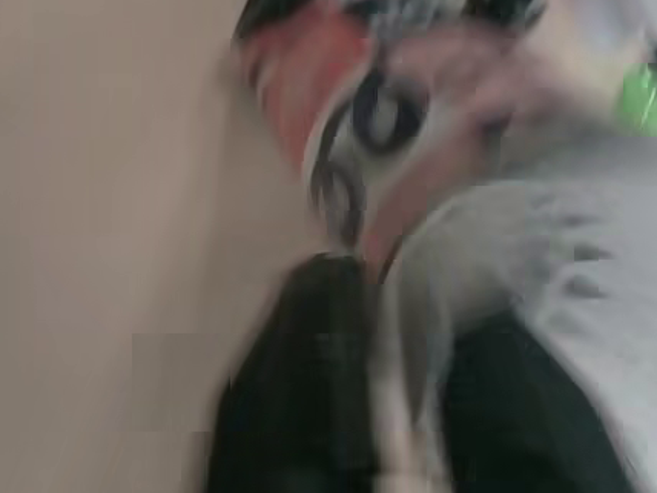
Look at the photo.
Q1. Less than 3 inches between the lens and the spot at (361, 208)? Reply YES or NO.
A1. NO

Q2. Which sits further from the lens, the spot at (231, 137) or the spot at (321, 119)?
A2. Between the spot at (321, 119) and the spot at (231, 137), the greater distance from the camera belongs to the spot at (231, 137).

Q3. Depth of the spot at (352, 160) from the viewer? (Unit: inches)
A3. The spot at (352, 160) appears at a camera distance of 5.4 inches.

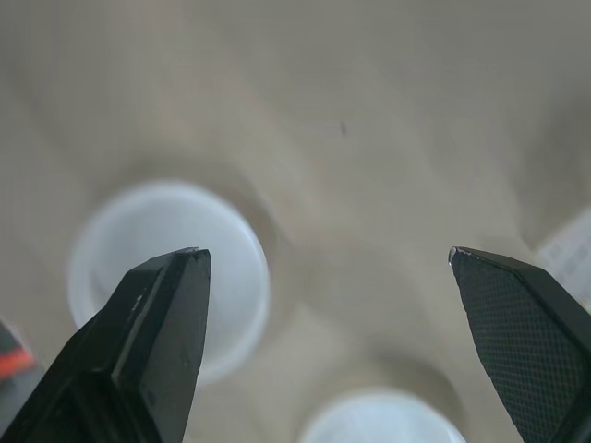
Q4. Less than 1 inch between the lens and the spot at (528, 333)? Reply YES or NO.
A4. NO

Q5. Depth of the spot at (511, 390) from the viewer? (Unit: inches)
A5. The spot at (511, 390) appears at a camera distance of 3.0 inches.

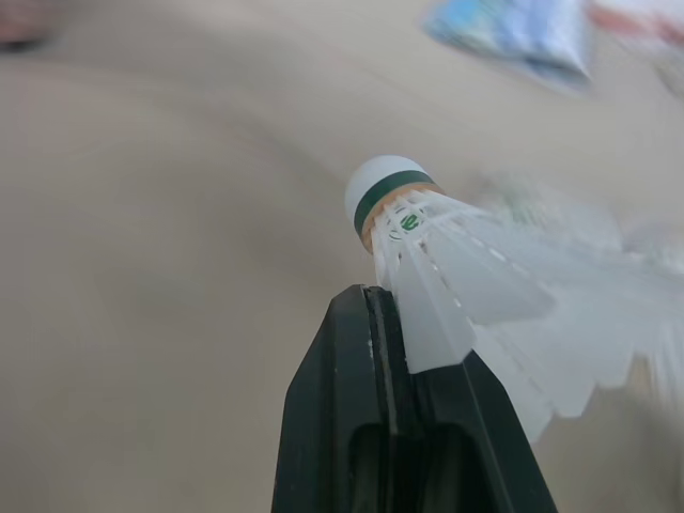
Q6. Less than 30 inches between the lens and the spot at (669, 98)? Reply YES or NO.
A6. YES

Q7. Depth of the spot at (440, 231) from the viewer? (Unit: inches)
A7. The spot at (440, 231) appears at a camera distance of 3.7 inches.

